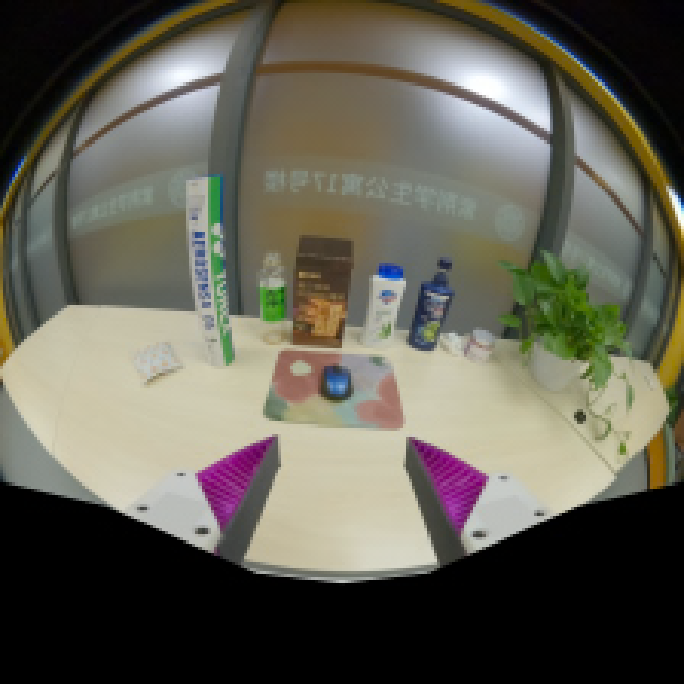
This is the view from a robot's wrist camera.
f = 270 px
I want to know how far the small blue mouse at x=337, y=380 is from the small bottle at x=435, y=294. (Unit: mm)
Just about 297 mm.
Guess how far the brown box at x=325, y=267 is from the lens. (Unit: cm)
Its depth is about 52.2 cm.
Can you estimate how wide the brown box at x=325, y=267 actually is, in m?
Looks like 0.109 m.
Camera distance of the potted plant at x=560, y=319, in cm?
It's roughly 48.2 cm from the lens.
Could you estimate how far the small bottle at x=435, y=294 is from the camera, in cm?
58.0 cm from the camera.
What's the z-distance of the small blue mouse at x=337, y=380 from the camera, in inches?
I'd estimate 19.4 in.
